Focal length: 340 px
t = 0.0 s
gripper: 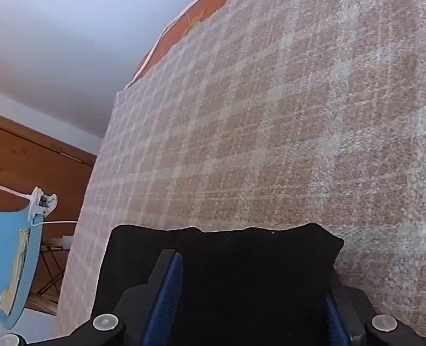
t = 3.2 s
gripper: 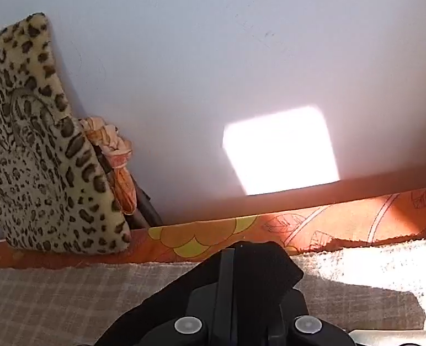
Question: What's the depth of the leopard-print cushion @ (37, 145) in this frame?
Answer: ~0.455m.

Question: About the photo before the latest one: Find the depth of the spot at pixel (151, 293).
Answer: ~0.085m.

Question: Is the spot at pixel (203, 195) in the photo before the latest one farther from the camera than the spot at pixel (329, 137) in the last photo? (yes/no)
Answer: No.

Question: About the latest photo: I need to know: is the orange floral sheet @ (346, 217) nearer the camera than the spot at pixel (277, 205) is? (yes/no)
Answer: Yes.

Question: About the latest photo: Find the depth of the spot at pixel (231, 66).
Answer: ~0.398m.

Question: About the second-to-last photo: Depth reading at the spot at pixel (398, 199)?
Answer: ~0.100m.

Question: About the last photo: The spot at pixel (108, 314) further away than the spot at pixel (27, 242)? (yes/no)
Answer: No.

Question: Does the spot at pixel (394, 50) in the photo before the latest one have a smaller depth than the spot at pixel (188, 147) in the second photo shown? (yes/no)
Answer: Yes.

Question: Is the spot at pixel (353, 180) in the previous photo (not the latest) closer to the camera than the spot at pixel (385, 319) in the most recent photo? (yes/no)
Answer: Yes.

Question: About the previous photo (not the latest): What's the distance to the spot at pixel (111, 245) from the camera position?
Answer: ~0.275m.

